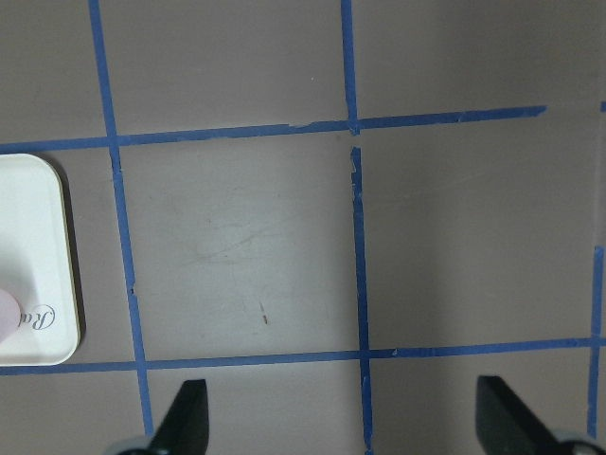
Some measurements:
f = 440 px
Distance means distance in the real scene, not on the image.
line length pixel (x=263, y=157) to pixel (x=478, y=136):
0.212 metres
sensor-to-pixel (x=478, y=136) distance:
0.428 metres
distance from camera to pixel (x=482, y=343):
0.462 metres
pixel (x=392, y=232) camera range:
0.446 metres
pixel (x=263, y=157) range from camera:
0.437 metres
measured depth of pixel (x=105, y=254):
0.457 metres
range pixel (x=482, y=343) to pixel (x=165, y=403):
0.350 metres
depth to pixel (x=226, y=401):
0.481 metres
